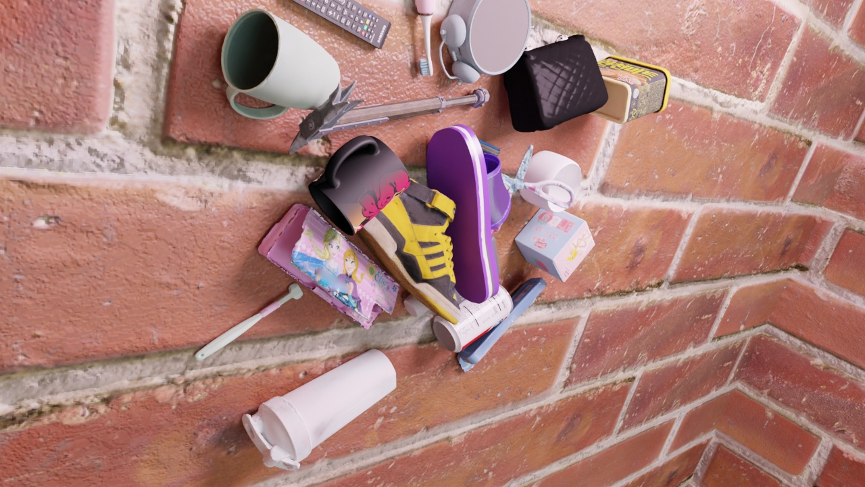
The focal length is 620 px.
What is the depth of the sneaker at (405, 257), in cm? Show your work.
Opposite edges: (364, 225), (460, 319)
True size across the line of sight ~ 19.1 cm
Apparent size = sqrt((460 - 364)**2 + (319 - 225)**2) = 134 px
Distance from the camera = focal length * true size / apparent size = 620 * 19.1 / 134 = 88.4 cm
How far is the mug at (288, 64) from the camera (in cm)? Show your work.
Opposite edges: (220, 65), (338, 65)
True size across the line of sight ~ 12.3 cm
Apparent size = 338 - 220 = 118 px
Distance from the camera = focal length * true size / apparent size = 620 * 12.3 / 118 = 64.6 cm
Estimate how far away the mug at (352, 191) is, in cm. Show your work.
Opposite edges: (321, 211), (392, 150)
True size across the line of sight ~ 11.4 cm
Apparent size = sqrt((392 - 321)**2 + (211 - 150)**2) = 94 px
Distance from the camera = focal length * true size / apparent size = 620 * 11.4 / 94 = 75.2 cm
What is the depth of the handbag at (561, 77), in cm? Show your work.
Opposite edges: (508, 102), (600, 71)
True size across the line of sight ~ 14.8 cm
Apparent size = sqrt((600 - 508)**2 + (102 - 71)**2) = 97 px
Distance from the camera = focal length * true size / apparent size = 620 * 14.8 / 97 = 94.6 cm
